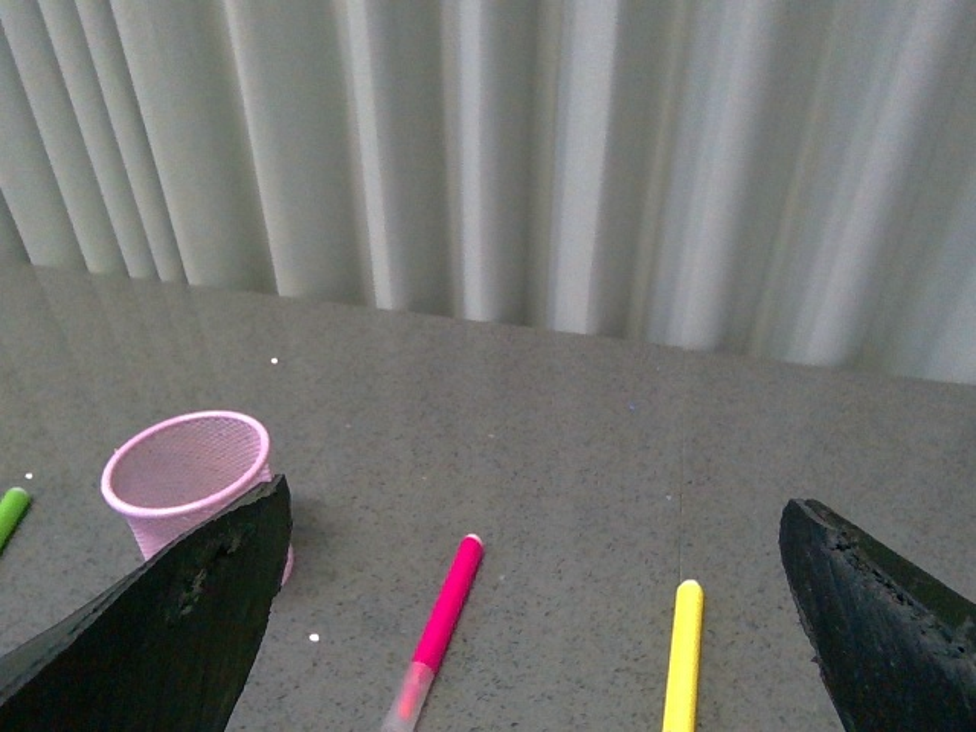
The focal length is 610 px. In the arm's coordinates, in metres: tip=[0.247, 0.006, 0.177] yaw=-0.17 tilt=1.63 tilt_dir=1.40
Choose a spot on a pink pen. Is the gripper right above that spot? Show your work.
Pink pen: pixel (415, 682)
Going straight down, the gripper lands: below the picture
Gap right in the picture: about -0.053 m
Gap up in the picture: about 0.134 m
Picture right, in the arm's axes = (cos(yaw), sin(yaw)) = (cos(-0.17), sin(-0.17)) = (0.986, -0.169)
Picture up, in the arm's axes = (-sin(yaw), cos(yaw)) = (0.169, 0.986)
Move = gap right * picture right + gap up * picture up = -0.053 * (0.986, -0.169) + 0.134 * (0.169, 0.986) = (-0.030, 0.141) m
New position = tip + move = (0.247, 0.006) + (-0.030, 0.141) = (0.217, 0.147) m
Distance to move = sqrt((-0.030)^2 + 0.141^2) = 0.144 m
Lined up (within 0.02 m)? 0.144 >= 0.02, so no
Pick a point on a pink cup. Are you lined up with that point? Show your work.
Pink cup: pixel (188, 465)
Going straight down, the gripper lands: below the picture
Gap right in the picture: about -0.204 m
Gap up in the picture: about 0.238 m
Picture right, in the arm's axes = (cos(yaw), sin(yaw)) = (cos(-0.17), sin(-0.17)) = (0.986, -0.169)
Picture up, in the arm's axes = (-sin(yaw), cos(yaw)) = (0.169, 0.986)
Move = gap right * picture right + gap up * picture up = -0.204 * (0.986, -0.169) + 0.238 * (0.169, 0.986) = (-0.161, 0.269) m
New position = tip + move = (0.247, 0.006) + (-0.161, 0.269) = (0.086, 0.275) m
Distance to move = sqrt((-0.161)^2 + 0.269^2) = 0.313 m
Lined up (within 0.02 m)? 0.313 >= 0.02, so no
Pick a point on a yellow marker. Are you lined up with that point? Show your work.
Yellow marker: pixel (690, 601)
Going straight down, the gripper lands: below the picture
Gap right in the picture: about 0.106 m
Gap up in the picture: about 0.183 m
Picture right, in the arm's axes = (cos(yaw), sin(yaw)) = (cos(-0.17), sin(-0.17)) = (0.986, -0.169)
Picture up, in the arm's axes = (-sin(yaw), cos(yaw)) = (0.169, 0.986)
Move = gap right * picture right + gap up * picture up = 0.106 * (0.986, -0.169) + 0.183 * (0.169, 0.986) = (0.135, 0.163) m
New position = tip + move = (0.247, 0.006) + (0.135, 0.163) = (0.382, 0.169) m
Distance to move = sqrt(0.135^2 + 0.163^2) = 0.212 m
Lined up (within 0.02 m)? 0.212 >= 0.02, so no
